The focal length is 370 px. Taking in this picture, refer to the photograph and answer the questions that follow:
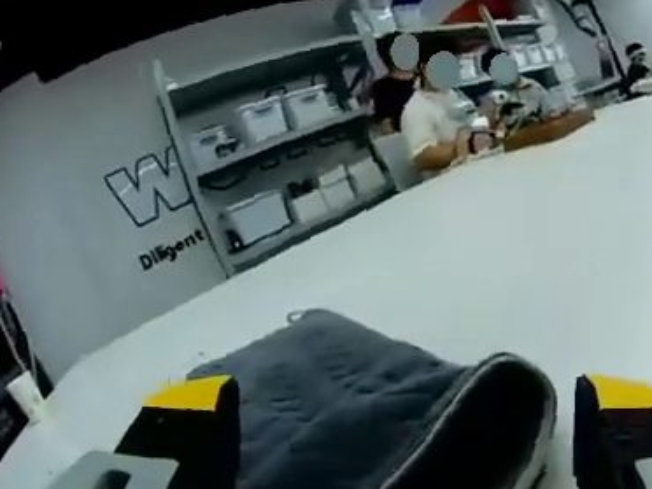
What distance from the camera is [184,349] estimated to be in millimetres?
592

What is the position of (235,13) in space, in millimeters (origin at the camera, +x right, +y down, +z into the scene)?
(-891, -1969, 2743)

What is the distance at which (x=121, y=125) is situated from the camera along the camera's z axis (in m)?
2.417

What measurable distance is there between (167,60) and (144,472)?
3.147 m

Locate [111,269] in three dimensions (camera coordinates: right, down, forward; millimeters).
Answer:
(-1579, 199, 2379)

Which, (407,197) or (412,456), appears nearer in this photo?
(412,456)

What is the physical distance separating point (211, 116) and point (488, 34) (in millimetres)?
2871

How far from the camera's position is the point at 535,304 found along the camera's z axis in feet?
0.831

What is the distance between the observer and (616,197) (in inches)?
13.82

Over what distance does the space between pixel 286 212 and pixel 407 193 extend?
147.8 cm

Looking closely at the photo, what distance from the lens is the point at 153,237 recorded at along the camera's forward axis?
2.522m

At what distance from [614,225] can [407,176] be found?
156.6 cm

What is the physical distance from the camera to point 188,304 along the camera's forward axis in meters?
1.045

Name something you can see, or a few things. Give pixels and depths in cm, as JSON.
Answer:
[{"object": "white table", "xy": [623, 237], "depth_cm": 26.1}, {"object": "folded dark grey towel", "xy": [360, 456], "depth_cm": 15.1}]

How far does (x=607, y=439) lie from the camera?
0.055 metres

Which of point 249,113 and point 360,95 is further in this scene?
point 360,95

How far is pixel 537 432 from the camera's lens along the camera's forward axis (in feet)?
0.336

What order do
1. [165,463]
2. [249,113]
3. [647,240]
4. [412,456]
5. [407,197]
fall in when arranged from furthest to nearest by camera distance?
[249,113], [407,197], [647,240], [412,456], [165,463]
